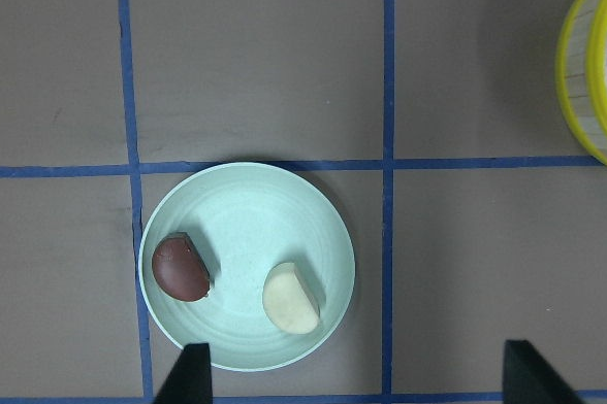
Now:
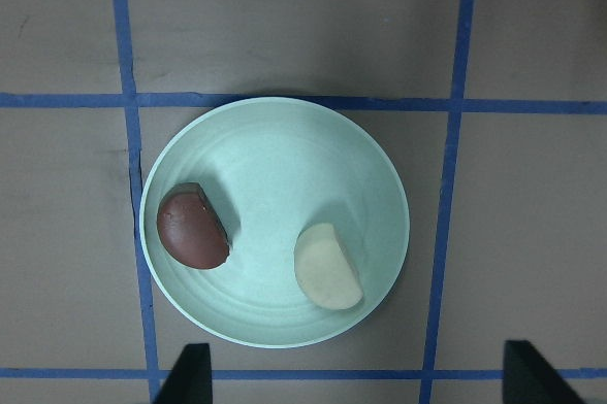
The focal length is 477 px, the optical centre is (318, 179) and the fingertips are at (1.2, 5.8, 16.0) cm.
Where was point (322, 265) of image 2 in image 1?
[283, 294]
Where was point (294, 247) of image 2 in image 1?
[264, 284]
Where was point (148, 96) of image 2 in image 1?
[148, 165]
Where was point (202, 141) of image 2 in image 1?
[189, 199]
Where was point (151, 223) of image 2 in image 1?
[147, 264]
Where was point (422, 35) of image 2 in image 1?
[357, 111]
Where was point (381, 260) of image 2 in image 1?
[335, 292]
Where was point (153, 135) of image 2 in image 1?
[151, 195]
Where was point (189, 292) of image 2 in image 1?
[179, 324]
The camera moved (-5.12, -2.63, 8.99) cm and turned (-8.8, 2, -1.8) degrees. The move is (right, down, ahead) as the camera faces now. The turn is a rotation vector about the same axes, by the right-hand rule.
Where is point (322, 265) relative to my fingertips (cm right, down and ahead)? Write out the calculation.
Same point in image 1: (283, 294)
Lens distortion: small
With the camera's turn undone = (283, 294) rotated by (8.8, -2, 1.8) degrees = (265, 218)
Disparity in x = 265 - 322 = -57 px
Pixels from centre = 265 - 318 = -53 px
Depth = (focal length × move right - pixels from centre × move ahead) / disparity = (477 × (-5.12) - (-53) × 8.99) / (-57) = (-2442.24 - (-476.47)) / (-57) = -1965.77 / (-57) = 34.5 cm
Right of the camera = (x - centre x) × depth / focal length = (322 - 318) × 34.5 / 477 = 0.3 cm
Down from the camera = (y - centre y) × depth / focal length = (265 - 179) × 34.5 / 477 = 6.2 cm
From the fingertips = (right, down, depth) - fingertips = (0.3, 6.2, 34.5) - (1.2, 5.8, 16.0) = (-0.9, 0.4, 18.5) cm
Would the fingertips close on that exact spot? no
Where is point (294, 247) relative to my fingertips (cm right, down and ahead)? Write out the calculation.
Same point in image 1: (264, 284)
Lens distortion: small
With the camera's turn undone = (264, 284) rotated by (8.8, -2, 1.8) degrees = (246, 207)
Disparity in x = 246 - 294 = -48 px
Pixels from centre = 246 - 318 = -72 px
Depth = (focal length × move right - pixels from centre × move ahead) / disparity = (477 × (-5.12) - (-72) × 8.99) / (-48) = (-2442.24 - (-647.28)) / (-48) = -1794.96 / (-48) = 37.4 cm
Right of the camera = (x - centre x) × depth / focal length = (294 - 318) × 37.4 / 477 = -1.9 cm
Down from the camera = (y - centre y) × depth / focal length = (247 - 179) × 37.4 / 477 = 5.3 cm
From the fingertips = (right, down, depth) - fingertips = (-1.9, 5.3, 37.4) - (1.2, 5.8, 16.0) = (-3.1, -0.5, 21.4) cm
Would the fingertips close on that exact spot? no
